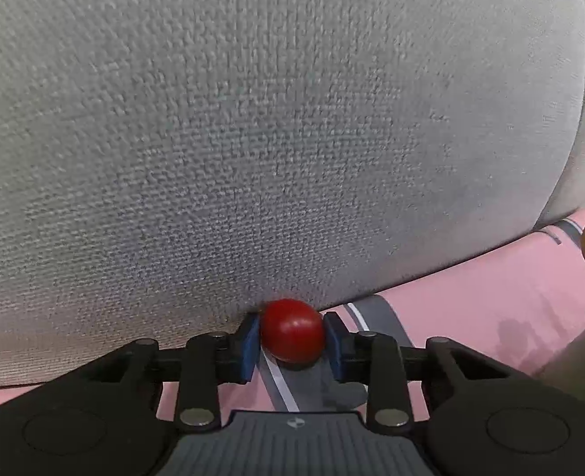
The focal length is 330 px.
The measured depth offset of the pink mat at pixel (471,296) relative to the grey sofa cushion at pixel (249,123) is 9 cm.
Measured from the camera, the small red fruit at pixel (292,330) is 14 cm away.
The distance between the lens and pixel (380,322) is 18 cm.
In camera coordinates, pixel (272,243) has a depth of 13 cm.
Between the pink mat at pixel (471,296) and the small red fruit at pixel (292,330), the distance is 13 cm.
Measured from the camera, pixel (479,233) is 20 cm away.
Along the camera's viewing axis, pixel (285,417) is 6 cm out.
